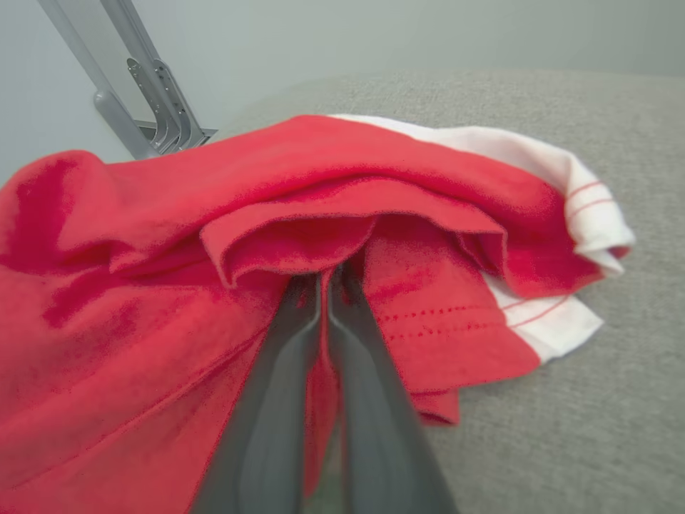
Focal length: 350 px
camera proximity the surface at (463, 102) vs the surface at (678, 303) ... surface at (678, 303)
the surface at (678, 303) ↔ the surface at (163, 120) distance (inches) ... 28.4
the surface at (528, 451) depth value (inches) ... 3.2
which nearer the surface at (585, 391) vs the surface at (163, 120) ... surface at (585, 391)
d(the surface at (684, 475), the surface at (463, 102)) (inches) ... 5.6
